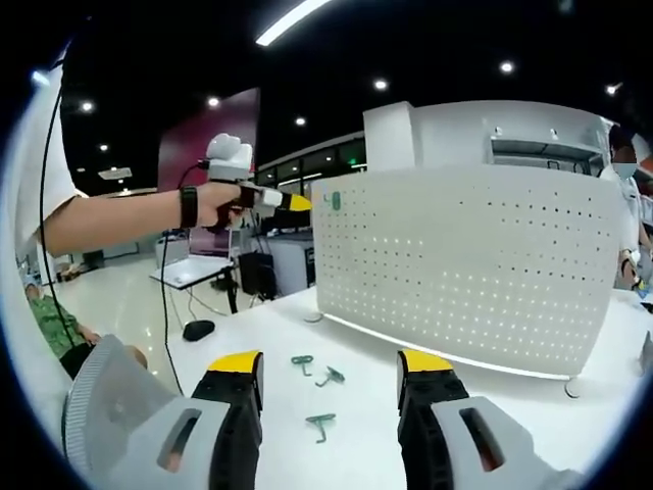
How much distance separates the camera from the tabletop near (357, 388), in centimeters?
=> approx. 31.5 cm
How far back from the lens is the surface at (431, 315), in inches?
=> approx. 14.9 in
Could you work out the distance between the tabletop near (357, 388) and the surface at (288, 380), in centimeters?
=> approx. 12.5 cm
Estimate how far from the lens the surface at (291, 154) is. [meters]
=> approx. 4.606 m
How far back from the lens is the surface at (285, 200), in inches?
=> approx. 13.4 in
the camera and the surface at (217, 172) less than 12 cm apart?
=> no
